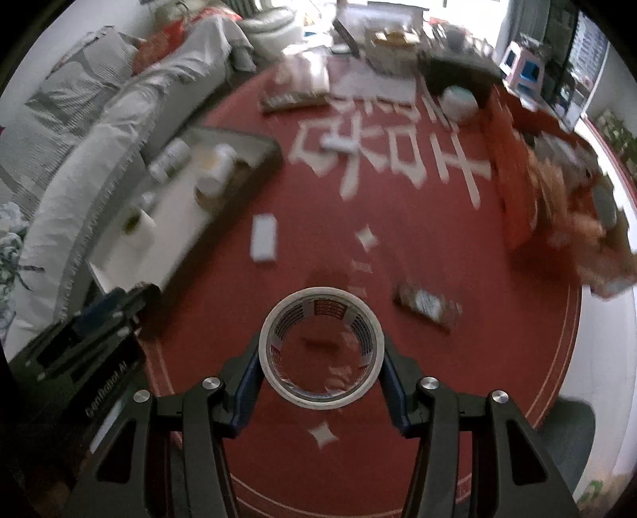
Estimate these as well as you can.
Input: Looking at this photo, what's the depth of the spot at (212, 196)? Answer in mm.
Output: 260 mm
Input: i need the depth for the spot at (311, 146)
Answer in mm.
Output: 305 mm
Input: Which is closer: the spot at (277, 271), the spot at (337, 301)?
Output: the spot at (337, 301)
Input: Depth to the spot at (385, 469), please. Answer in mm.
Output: 160 mm
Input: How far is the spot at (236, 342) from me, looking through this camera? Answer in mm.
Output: 217 mm
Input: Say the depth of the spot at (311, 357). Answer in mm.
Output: 206 mm
